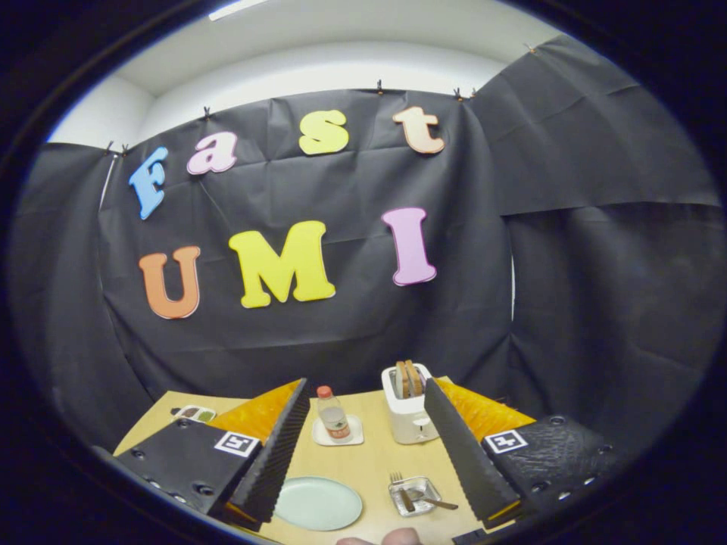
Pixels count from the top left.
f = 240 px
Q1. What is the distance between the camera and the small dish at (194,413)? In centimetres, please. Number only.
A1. 51.7

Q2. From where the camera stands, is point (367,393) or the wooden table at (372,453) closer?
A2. wooden table at (372,453)

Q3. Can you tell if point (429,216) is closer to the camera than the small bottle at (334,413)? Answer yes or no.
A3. No.

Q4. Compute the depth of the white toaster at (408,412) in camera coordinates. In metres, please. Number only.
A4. 0.405

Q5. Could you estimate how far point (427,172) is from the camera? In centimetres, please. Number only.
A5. 80.9

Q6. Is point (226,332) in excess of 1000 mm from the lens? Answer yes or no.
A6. No.

